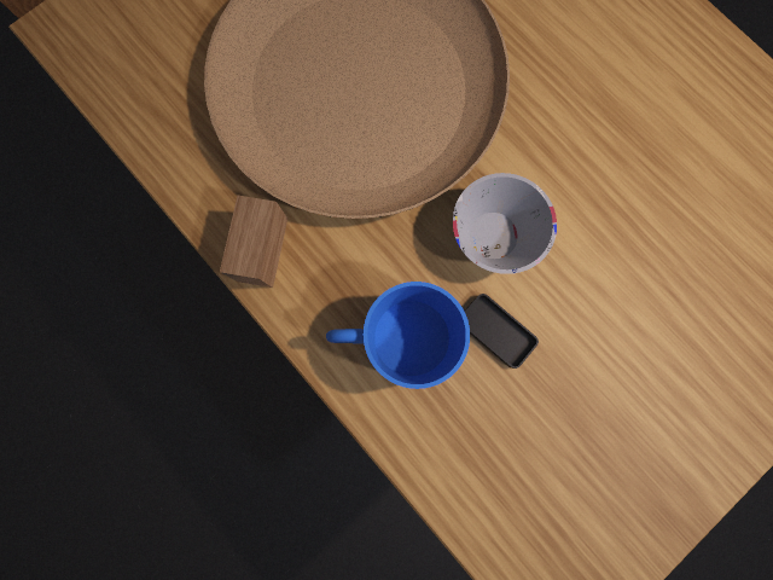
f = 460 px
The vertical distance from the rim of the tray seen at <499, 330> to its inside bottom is 8 mm.
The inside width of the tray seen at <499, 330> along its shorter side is 32 mm.
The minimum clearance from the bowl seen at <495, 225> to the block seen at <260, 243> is 148 mm.
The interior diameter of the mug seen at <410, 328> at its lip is 75 mm.
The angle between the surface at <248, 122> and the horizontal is 25 deg.
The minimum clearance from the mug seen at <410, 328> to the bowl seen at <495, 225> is 38 mm.
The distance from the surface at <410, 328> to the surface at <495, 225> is 125 mm.
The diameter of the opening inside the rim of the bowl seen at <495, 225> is 81 mm.
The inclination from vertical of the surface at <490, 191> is 25 deg.
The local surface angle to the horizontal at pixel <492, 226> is 0 deg.
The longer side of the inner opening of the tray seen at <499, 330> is 64 mm.
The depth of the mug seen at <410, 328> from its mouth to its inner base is 61 mm.
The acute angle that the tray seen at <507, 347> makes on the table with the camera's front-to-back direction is 50 deg.
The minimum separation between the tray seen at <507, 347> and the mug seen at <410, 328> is 8 mm.
